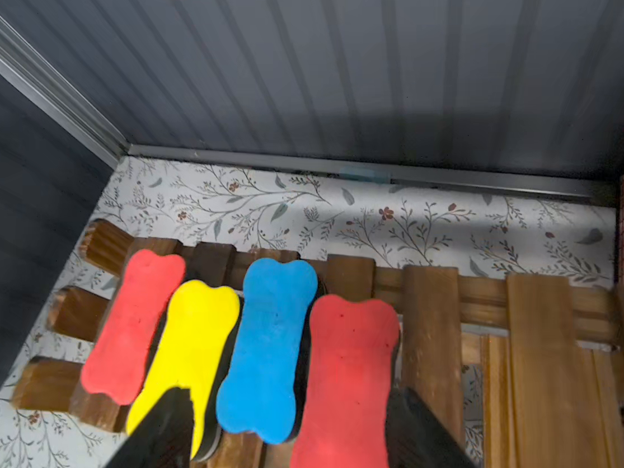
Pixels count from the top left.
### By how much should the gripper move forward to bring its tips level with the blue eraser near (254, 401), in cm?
4.1 cm from the fingertips.

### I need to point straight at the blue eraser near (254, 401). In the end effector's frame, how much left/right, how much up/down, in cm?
Move 1.6 cm left and 5.4 cm down.

